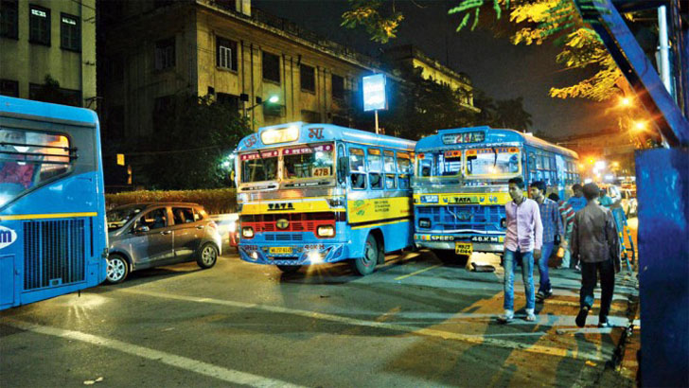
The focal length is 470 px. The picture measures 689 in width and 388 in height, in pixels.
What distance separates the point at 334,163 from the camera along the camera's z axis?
960 centimetres

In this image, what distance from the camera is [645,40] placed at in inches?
152

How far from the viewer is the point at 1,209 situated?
19.7ft

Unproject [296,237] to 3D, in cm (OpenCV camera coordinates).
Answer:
(-98, 89, 973)

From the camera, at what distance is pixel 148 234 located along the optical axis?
1073cm

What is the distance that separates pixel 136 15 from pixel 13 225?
24619mm

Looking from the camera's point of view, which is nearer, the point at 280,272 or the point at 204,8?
the point at 280,272

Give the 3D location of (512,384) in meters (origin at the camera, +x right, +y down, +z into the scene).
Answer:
(1.60, 1.82, 4.51)

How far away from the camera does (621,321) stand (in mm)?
6570

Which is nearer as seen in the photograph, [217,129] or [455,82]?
[217,129]

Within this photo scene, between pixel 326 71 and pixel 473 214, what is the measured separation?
2623cm

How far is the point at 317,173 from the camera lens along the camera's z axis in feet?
32.0

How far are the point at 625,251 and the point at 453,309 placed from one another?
5.95m

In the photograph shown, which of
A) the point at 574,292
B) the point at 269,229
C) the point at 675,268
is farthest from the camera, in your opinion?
the point at 269,229

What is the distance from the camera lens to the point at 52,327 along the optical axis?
687cm

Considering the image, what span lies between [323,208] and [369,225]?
1.49m

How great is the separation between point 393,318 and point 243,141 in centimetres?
581

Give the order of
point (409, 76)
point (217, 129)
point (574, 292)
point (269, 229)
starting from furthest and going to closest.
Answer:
point (409, 76) → point (217, 129) → point (269, 229) → point (574, 292)

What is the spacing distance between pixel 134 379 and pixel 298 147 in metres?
6.05

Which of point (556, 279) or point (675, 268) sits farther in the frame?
point (556, 279)

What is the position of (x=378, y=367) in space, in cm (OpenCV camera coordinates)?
(35, 183, 500)

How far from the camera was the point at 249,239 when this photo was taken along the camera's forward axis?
10.3 metres

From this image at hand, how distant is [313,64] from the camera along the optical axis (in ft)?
110
